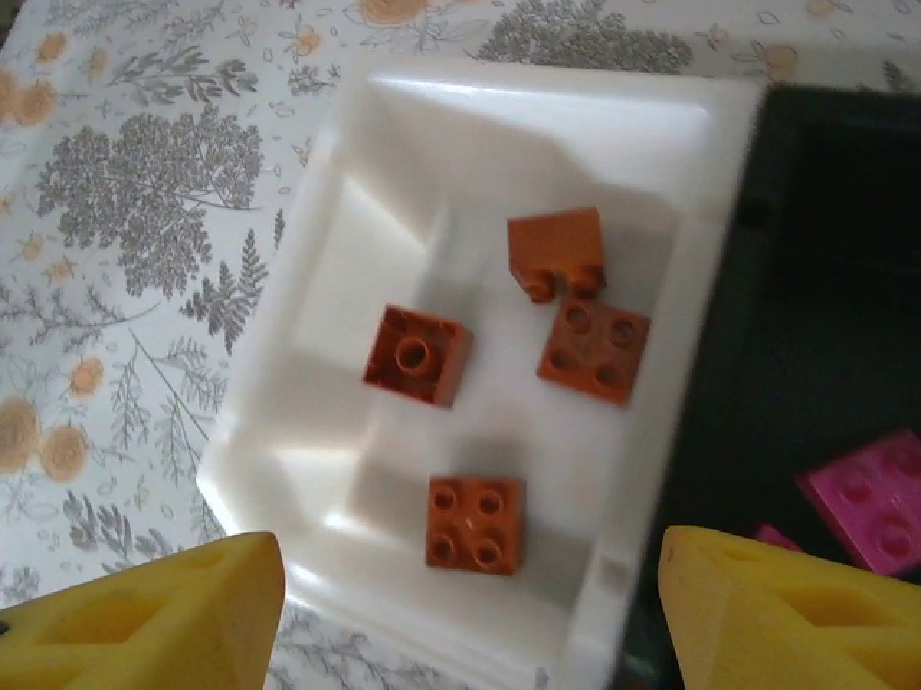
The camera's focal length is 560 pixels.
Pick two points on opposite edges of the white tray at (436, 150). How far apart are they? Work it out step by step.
Real span ≈ 18.0 cm
Edges: (390, 637), (534, 68)
Span in pixels = √((534 - 390)² + (637 - 68)²) = 587 px
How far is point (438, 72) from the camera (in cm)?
16.6
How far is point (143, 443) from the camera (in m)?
0.27
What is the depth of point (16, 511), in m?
0.28
